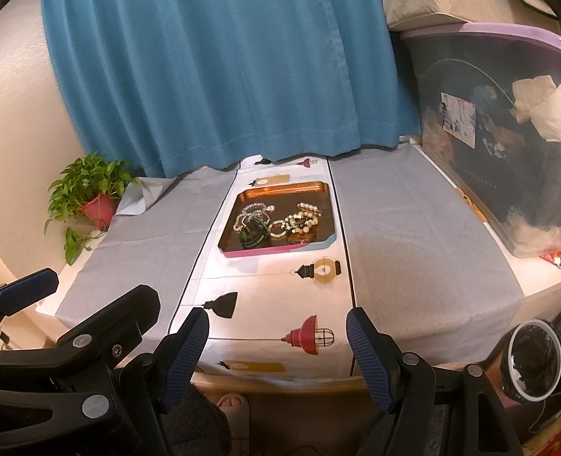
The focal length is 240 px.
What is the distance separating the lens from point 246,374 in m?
0.42

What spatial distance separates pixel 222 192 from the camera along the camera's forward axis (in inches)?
29.59

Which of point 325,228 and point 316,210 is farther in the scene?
point 316,210

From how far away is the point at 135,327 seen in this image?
7.0 cm

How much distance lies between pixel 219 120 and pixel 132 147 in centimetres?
38.7

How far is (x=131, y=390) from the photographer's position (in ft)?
0.15

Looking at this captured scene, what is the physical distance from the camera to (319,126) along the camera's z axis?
704 mm

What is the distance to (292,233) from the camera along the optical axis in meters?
0.52

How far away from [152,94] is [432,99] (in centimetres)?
90.5

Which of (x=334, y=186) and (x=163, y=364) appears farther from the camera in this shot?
(x=334, y=186)

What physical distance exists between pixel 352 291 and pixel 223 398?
602 mm

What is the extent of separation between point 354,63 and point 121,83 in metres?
0.80

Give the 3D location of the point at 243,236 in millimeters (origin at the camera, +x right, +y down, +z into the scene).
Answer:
(-79, 17, 515)

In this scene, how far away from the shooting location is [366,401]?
60.2 cm

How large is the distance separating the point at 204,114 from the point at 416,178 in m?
0.69

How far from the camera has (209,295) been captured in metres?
0.43

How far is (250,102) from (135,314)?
31.00 inches

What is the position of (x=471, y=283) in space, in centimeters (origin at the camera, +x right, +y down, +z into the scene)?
(33.2, 8.8, 31.4)

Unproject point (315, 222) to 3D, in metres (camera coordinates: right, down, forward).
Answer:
(0.075, -0.013, 0.517)

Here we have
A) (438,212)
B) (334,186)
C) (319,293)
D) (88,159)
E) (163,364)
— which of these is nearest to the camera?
(163,364)

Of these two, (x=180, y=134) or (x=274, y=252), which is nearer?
(x=274, y=252)

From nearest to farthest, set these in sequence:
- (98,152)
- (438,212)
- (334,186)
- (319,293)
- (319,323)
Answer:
(319,323), (319,293), (438,212), (334,186), (98,152)

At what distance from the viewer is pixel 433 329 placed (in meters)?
0.29
